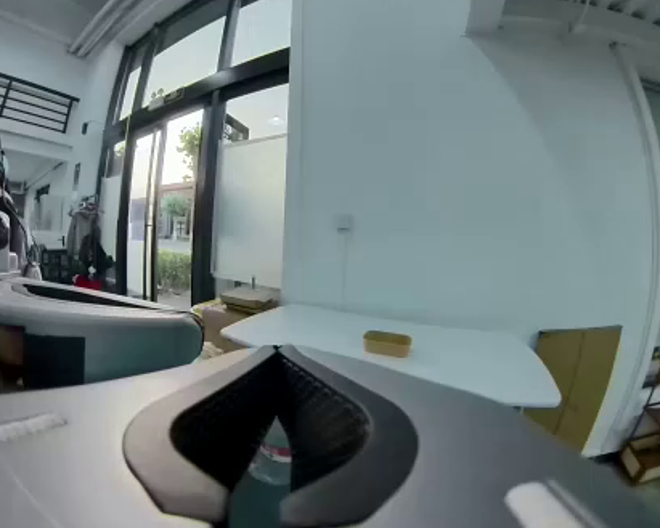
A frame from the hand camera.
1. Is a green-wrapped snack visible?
No
